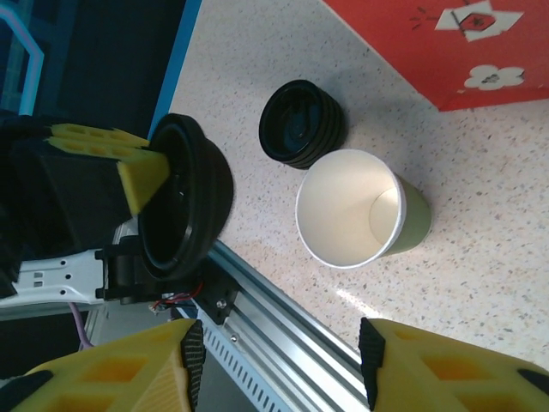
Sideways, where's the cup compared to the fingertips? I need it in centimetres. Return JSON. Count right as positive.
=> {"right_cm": 8.0}
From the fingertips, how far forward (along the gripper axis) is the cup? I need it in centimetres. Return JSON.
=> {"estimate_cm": 22.9}
